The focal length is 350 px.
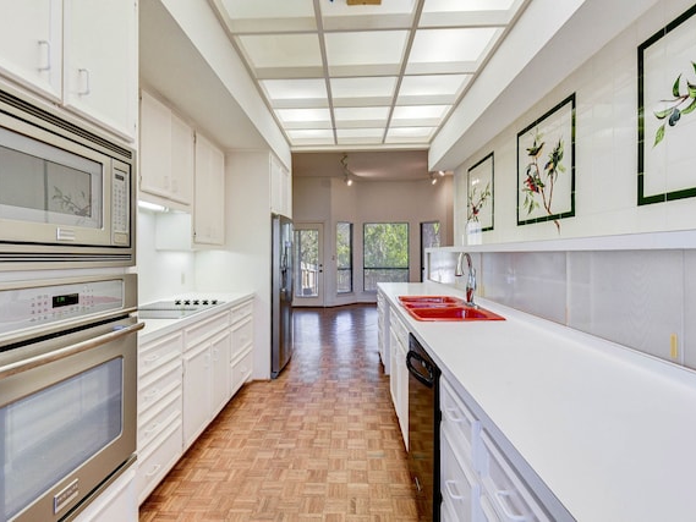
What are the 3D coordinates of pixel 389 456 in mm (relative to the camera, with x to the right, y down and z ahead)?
(257, 1222, 2186)

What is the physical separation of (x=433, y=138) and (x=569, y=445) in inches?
156

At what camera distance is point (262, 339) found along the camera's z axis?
3.52 m

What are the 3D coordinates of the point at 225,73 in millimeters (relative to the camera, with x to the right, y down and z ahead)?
(-755, -1151, 2127)

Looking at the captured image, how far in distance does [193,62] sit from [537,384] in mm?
2168

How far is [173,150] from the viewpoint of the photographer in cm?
239

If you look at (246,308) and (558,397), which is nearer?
(558,397)

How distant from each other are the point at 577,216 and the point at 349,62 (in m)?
1.90

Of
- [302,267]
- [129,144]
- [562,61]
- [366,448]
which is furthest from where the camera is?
[302,267]

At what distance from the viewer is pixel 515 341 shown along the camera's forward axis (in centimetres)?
156

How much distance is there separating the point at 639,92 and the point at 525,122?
109 centimetres

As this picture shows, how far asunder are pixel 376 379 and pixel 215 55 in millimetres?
3019

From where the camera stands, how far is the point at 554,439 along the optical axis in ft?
2.41

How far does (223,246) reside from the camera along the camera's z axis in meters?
3.45

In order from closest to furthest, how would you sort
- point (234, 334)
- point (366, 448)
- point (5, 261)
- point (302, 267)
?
point (5, 261) → point (366, 448) → point (234, 334) → point (302, 267)

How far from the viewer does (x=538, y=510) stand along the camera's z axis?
25.2 inches

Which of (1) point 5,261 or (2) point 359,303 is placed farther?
(2) point 359,303

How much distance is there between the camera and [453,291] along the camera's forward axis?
3.44 metres

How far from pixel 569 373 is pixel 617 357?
0.32 m

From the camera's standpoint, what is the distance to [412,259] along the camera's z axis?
863cm

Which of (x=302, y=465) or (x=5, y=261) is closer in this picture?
(x=5, y=261)

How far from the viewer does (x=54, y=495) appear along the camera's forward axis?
84cm

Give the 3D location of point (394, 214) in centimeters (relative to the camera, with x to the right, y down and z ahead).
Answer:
(114, -115, 867)
